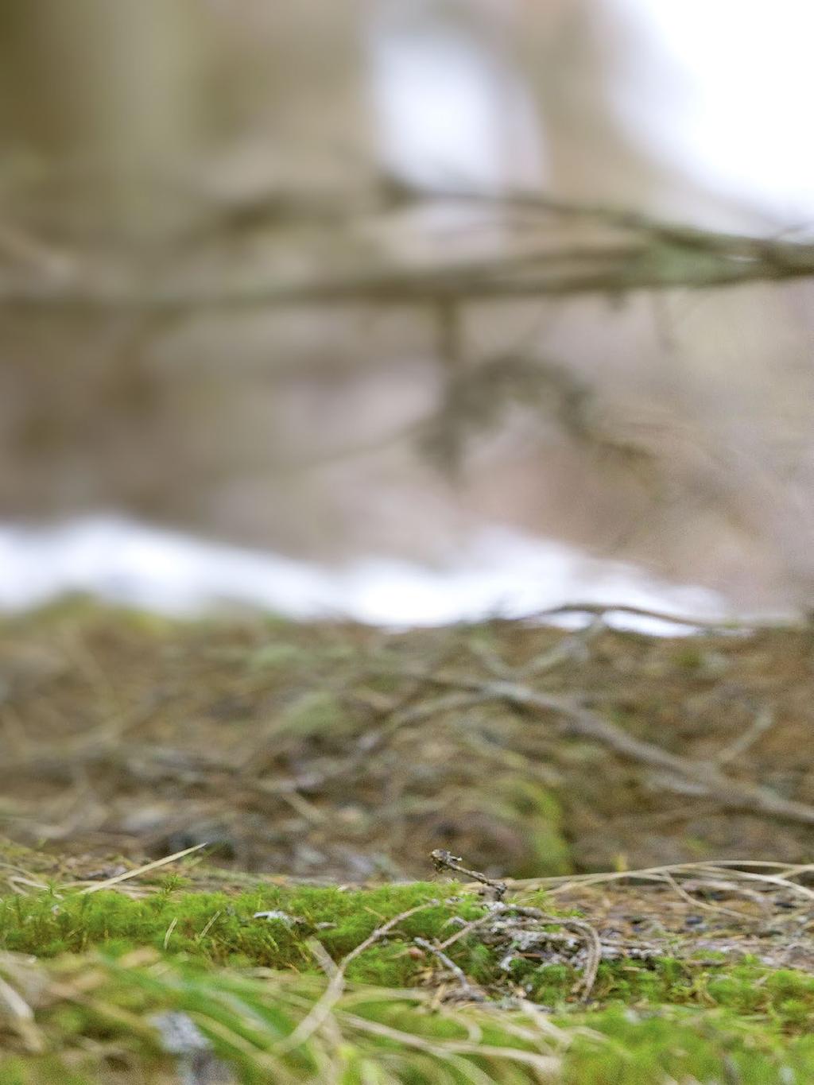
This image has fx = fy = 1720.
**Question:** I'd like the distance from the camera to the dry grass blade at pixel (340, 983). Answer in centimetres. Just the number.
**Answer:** 74.1

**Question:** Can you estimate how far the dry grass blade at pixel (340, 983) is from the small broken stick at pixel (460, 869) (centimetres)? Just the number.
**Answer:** 10.8

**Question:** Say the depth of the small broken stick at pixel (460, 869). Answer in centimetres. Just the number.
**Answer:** 82.7

